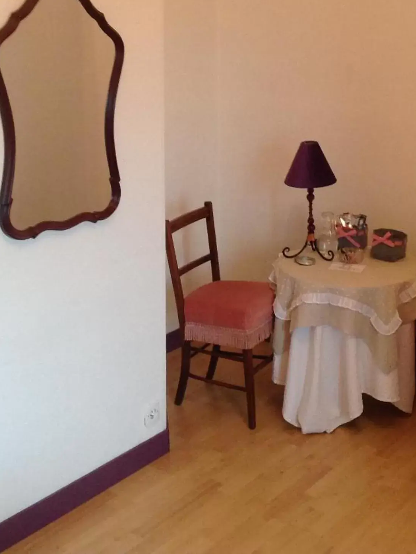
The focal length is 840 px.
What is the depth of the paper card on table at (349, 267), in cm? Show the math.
Endpoints: (329, 266), (364, 269)
Physical span ≈ 14.5 cm
Apparent span = √((364 - 329)² + (269 - 266)²) = 35 px
Depth = focal length × physical span / apparent span = 840 × 14.5 / 35 = 348.0 cm
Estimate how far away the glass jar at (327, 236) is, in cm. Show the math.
Endpoints: (324, 211), (327, 255)
Physical span ≈ 19.0 cm
Apparent span = √((327 - 324)² + (255 - 211)²) = 44 px
Depth = focal length × physical span / apparent span = 840 × 19.0 / 44 = 362.7 cm
